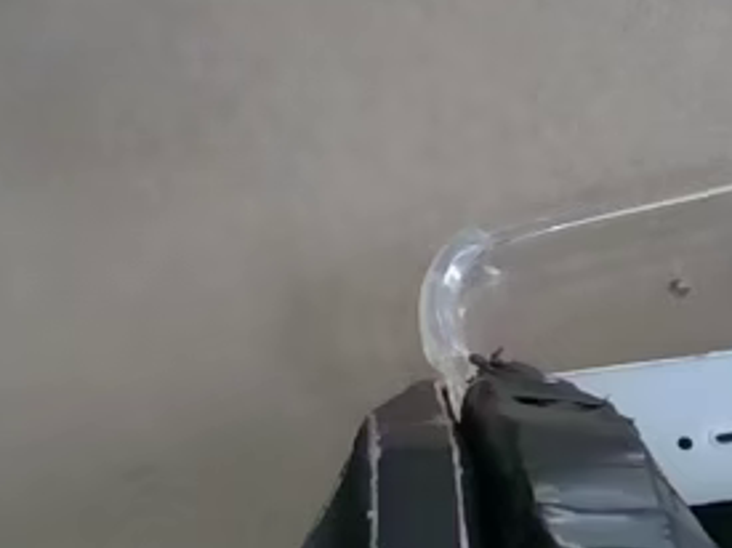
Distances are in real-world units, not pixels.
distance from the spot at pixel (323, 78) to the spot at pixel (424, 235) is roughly 29mm
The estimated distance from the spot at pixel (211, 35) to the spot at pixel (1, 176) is 35mm.
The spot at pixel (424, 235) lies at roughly 125mm from the camera.
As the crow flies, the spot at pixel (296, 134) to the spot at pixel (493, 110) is 26mm.
